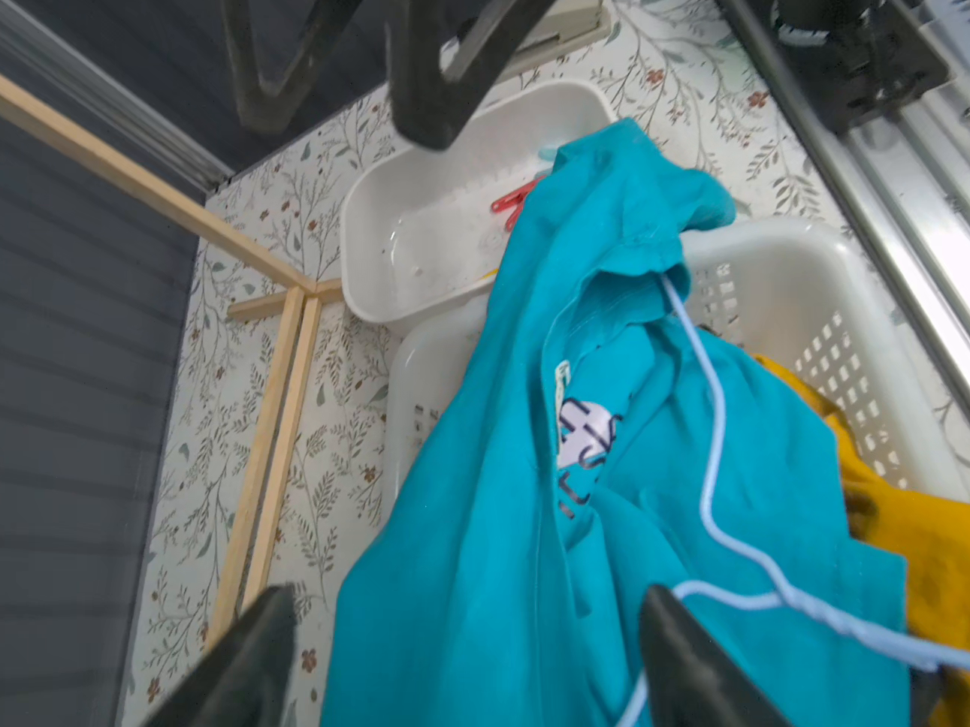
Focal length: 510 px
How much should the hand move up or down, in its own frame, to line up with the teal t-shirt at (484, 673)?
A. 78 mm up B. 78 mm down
B. 78 mm down
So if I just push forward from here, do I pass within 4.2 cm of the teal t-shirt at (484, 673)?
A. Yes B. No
B. No
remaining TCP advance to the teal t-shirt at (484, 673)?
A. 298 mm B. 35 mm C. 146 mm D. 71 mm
B. 35 mm
